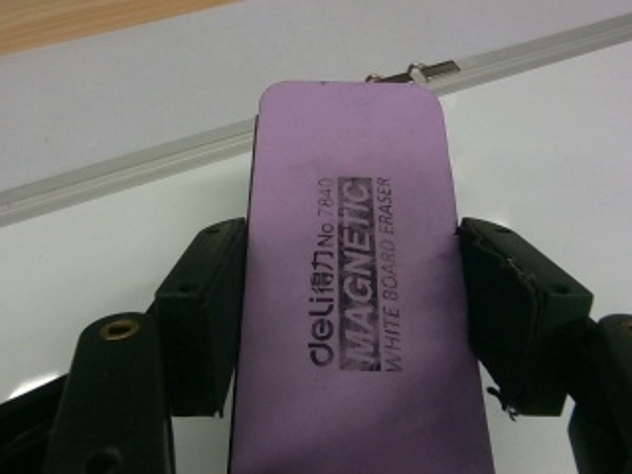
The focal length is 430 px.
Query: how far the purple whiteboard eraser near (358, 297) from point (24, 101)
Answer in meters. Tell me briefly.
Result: From the purple whiteboard eraser near (358, 297) to point (24, 101) it is 0.224 meters.
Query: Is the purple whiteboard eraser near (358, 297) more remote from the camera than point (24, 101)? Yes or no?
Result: No
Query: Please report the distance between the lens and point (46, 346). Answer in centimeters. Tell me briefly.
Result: The range from the camera to point (46, 346) is 14.8 centimeters.
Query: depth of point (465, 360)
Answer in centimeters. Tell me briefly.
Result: Point (465, 360) lies at roughly 8.1 centimeters from the camera.
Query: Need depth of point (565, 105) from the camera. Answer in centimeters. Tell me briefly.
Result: The camera sees point (565, 105) at a depth of 20.3 centimeters.
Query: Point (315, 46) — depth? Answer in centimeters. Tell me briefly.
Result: The distance between the lens and point (315, 46) is 23.6 centimeters.
